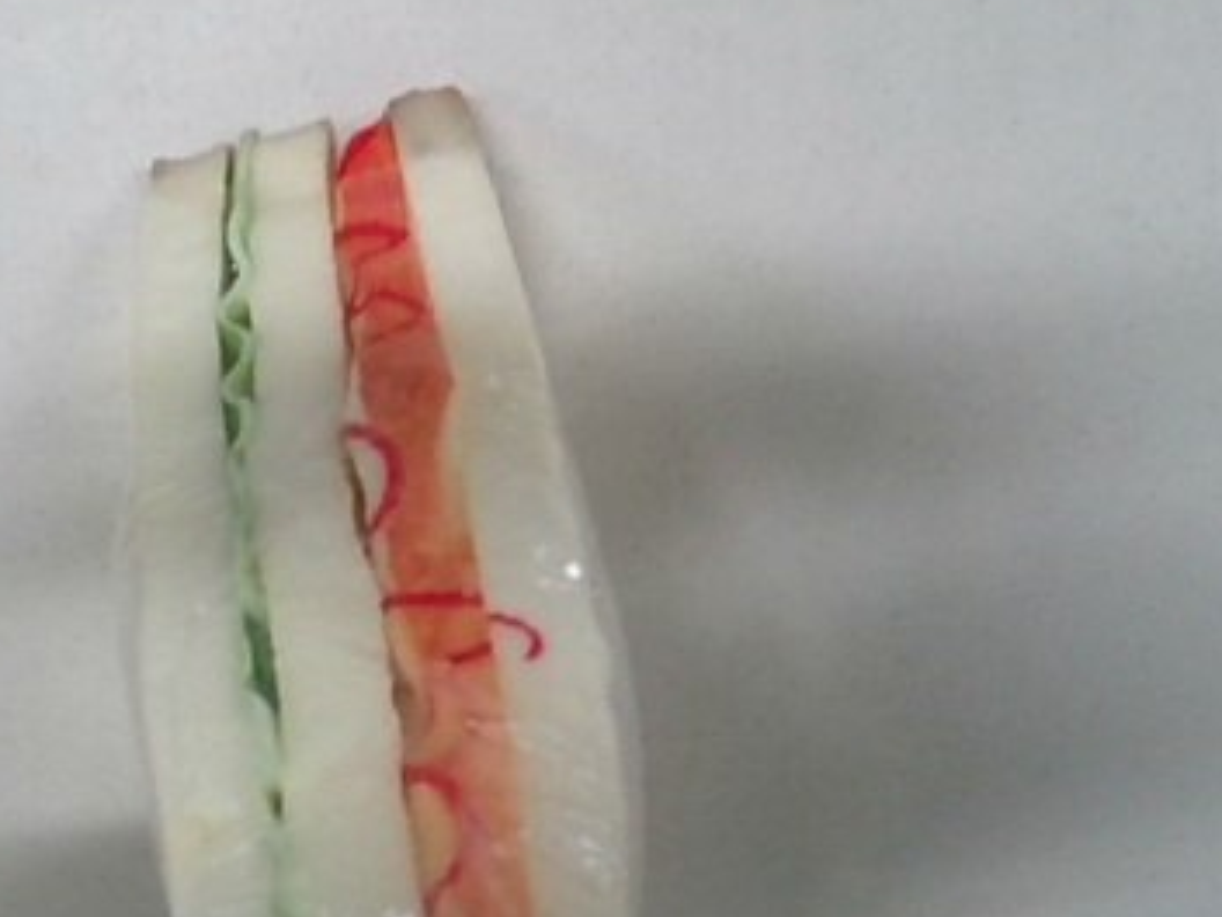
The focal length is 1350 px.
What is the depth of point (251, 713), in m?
0.14
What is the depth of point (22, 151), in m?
0.19
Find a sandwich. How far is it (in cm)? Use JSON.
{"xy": [376, 713], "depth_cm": 13.8}
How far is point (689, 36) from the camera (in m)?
0.19
